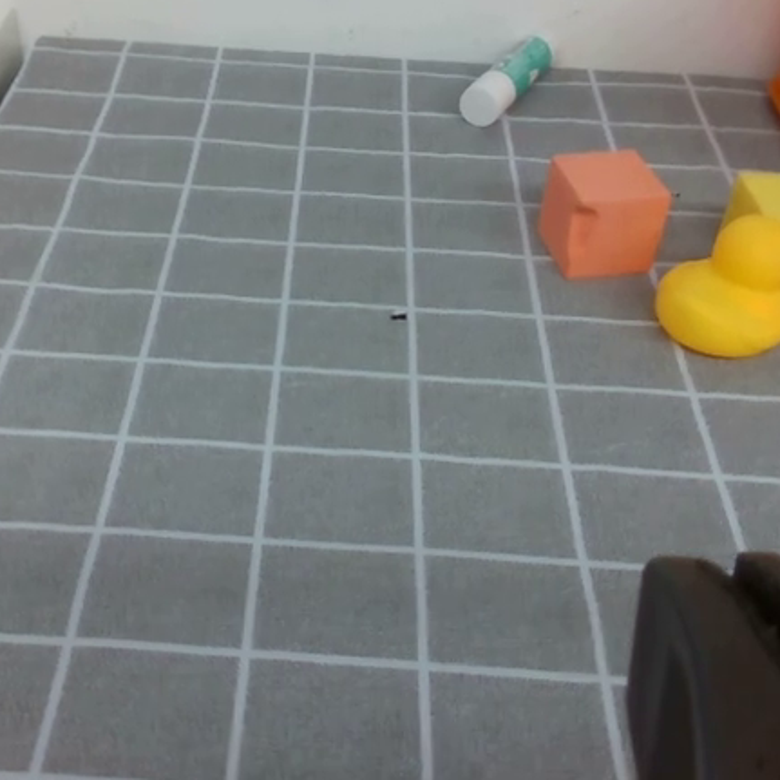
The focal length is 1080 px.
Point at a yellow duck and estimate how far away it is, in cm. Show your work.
Pixel: (722, 304)
Opposite edges: (716, 356), (735, 220)
Size in the image = √((735 − 716)² + (356 − 220)²) = 137 px
Real size ≈ 5.0 cm
Depth = focal length × real size ÷ size in the image = 1080 × 5.0 ÷ 137 = 39.4 cm
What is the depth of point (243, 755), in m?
0.28
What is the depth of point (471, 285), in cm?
43.4
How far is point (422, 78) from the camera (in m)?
0.57
